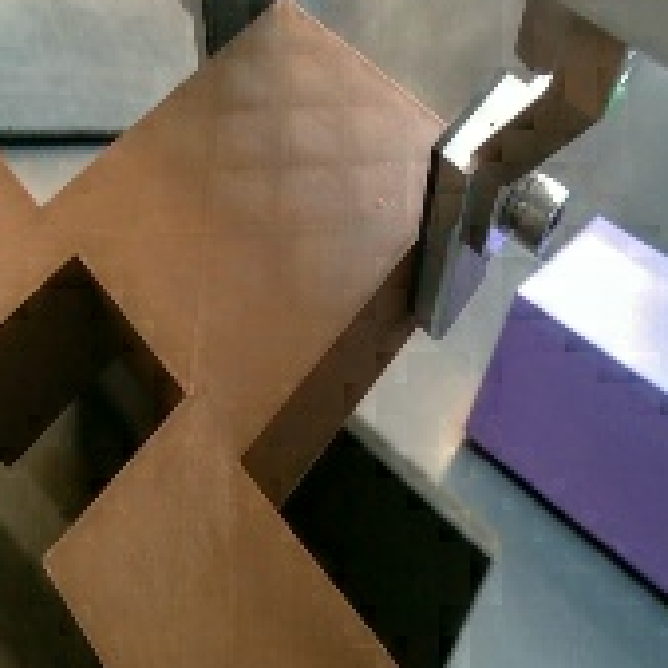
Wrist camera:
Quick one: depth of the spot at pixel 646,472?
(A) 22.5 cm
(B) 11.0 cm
(A)
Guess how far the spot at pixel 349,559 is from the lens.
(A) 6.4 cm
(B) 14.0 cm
(B)
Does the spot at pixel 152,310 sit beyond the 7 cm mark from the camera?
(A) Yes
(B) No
(A)
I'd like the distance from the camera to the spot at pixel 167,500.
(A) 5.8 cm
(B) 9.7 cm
(B)
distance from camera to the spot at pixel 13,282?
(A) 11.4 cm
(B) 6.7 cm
(A)
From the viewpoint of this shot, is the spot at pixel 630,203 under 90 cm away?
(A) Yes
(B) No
(A)
